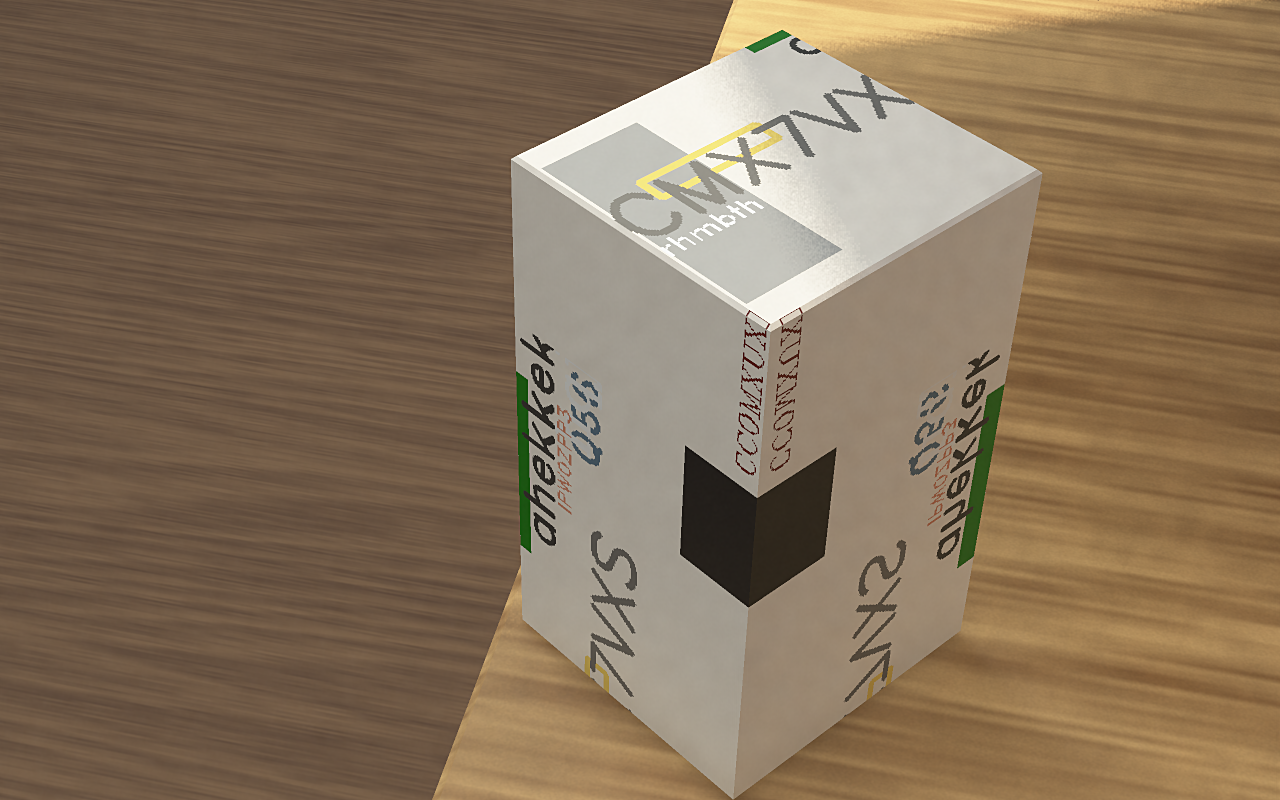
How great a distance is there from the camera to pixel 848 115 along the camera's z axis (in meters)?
0.39

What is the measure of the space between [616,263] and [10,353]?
4.678 feet

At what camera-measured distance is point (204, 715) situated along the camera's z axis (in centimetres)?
140.1

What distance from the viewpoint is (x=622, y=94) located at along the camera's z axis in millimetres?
2015

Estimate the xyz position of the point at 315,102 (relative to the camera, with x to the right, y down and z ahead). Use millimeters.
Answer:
(-318, -292, 1993)

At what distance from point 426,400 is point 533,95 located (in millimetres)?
469

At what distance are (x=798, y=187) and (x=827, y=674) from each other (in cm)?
10.8

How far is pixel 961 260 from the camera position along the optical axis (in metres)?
0.37

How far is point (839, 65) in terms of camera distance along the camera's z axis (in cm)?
40.1

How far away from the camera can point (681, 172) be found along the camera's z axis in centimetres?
37.2

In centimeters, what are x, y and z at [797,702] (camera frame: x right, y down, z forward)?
(3.2, 6.2, 41.7)

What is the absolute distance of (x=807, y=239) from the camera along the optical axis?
1.171 feet

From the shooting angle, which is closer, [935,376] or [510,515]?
[935,376]

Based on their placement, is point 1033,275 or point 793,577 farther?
point 1033,275

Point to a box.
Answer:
[759, 393]

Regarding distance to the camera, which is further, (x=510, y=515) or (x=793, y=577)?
(x=510, y=515)

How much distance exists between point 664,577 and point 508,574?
1118mm

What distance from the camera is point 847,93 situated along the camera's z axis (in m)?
0.39
